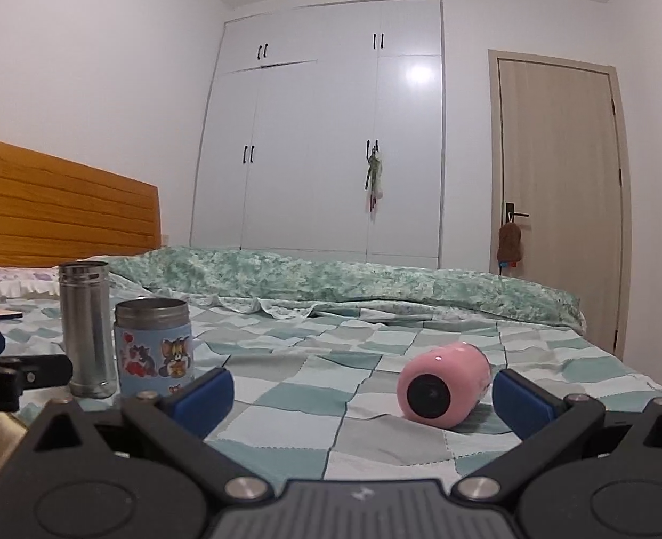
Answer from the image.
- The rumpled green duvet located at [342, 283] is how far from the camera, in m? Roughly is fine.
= 1.2
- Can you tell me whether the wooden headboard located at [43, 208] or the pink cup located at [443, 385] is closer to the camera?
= pink cup
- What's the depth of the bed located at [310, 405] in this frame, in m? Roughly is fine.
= 0.4
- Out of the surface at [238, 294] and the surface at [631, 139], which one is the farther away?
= surface at [631, 139]
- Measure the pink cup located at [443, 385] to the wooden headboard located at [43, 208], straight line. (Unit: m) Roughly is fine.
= 1.8
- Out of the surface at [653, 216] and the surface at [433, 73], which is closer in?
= surface at [653, 216]
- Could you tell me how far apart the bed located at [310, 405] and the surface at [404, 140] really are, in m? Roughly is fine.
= 2.2
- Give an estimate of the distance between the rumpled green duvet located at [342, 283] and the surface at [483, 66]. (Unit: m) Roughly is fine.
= 1.9
